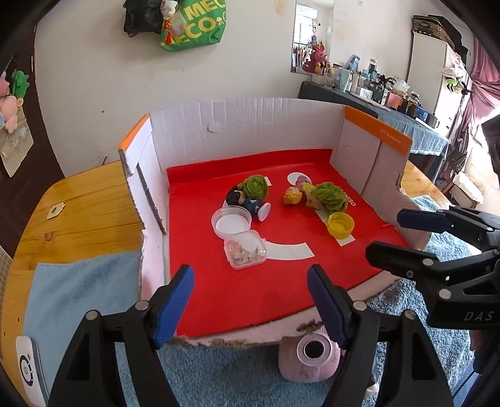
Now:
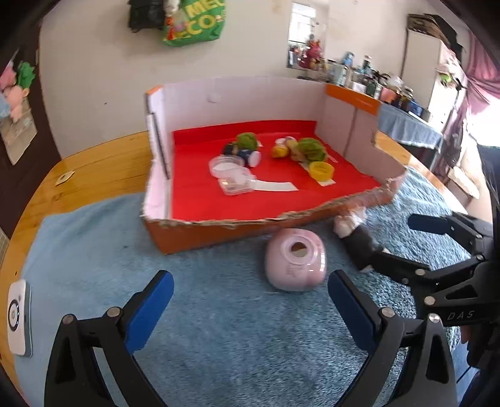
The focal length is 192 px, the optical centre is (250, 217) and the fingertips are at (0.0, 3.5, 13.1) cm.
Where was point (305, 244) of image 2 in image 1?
[321, 342]
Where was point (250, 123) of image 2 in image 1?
[257, 156]
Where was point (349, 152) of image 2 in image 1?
[369, 191]
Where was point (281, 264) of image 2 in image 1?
[295, 365]
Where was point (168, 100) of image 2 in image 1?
[159, 133]
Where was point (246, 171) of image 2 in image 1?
[256, 233]
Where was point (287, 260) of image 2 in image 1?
[301, 362]
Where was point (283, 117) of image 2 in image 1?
[295, 146]
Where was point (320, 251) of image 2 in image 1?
[336, 349]
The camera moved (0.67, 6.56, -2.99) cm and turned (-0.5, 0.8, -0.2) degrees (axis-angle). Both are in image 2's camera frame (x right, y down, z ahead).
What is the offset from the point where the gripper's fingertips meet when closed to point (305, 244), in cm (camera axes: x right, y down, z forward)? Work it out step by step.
In image 1: (321, 342)
Lens distortion: too large to triangulate
Depth ≈ 13.7 cm
Right of the camera ≈ 4.1 cm
Down from the camera ≈ 2.0 cm
Offset = (right, down, depth) - fingertips = (4.1, 2.0, 13.7) - (0.0, 3.5, 13.1) = (4.1, -1.5, 0.6) cm
Between the fingers? maybe
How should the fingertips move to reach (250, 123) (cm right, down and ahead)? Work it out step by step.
In image 1: (257, 156)
Lens distortion: too large to triangulate
Depth ≈ 28.7 cm
Right of the camera ≈ -0.1 cm
Down from the camera ≈ -15.3 cm
Offset = (right, down, depth) - fingertips = (-0.1, -15.3, 28.7) - (0.0, 3.5, 13.1) = (-0.1, -18.8, 15.6) cm
Between the fingers? no
